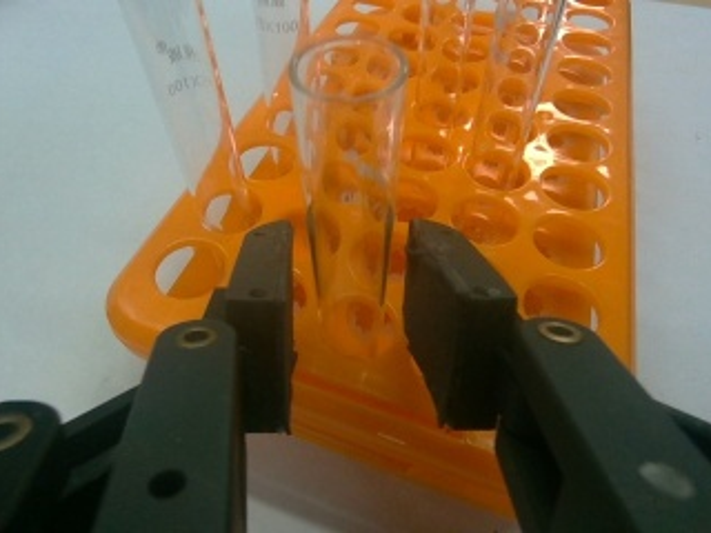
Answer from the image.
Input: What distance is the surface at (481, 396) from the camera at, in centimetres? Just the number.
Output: 8.1
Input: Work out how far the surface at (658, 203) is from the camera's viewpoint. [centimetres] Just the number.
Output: 21.9
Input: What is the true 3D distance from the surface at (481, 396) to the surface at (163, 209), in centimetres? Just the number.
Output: 16.1
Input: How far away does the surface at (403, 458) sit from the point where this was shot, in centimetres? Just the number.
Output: 11.4
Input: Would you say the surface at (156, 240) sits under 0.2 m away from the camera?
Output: Yes
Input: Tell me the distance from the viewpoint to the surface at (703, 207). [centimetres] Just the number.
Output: 21.9
